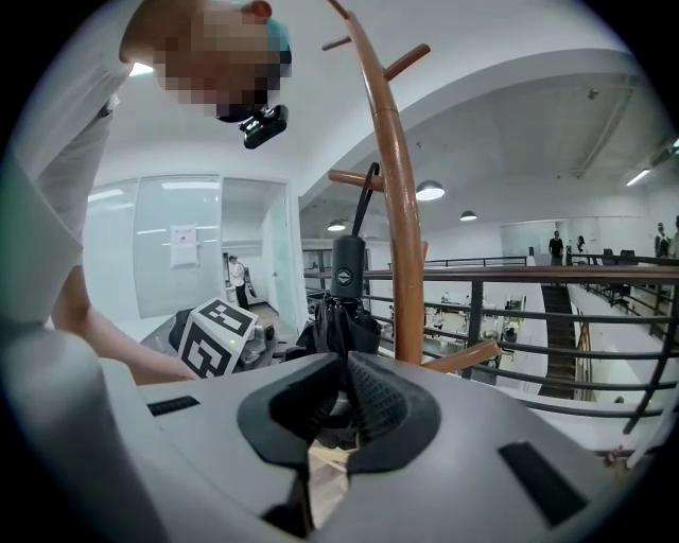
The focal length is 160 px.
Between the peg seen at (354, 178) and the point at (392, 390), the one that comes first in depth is the point at (392, 390).
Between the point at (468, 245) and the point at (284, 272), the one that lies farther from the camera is the point at (468, 245).
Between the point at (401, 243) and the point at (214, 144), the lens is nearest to the point at (401, 243).
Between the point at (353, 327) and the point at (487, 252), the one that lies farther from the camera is the point at (487, 252).
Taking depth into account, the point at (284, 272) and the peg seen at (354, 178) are 257.3 cm apart.
